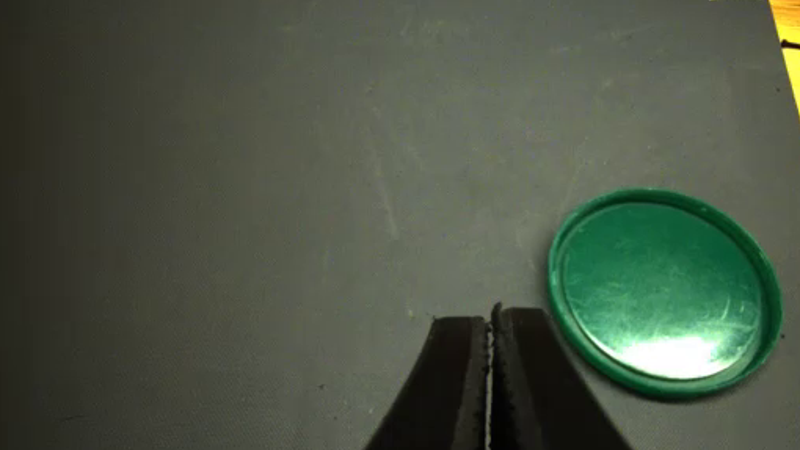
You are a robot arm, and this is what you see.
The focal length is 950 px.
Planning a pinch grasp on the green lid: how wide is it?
7.2 centimeters
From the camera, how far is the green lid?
30.1 centimeters
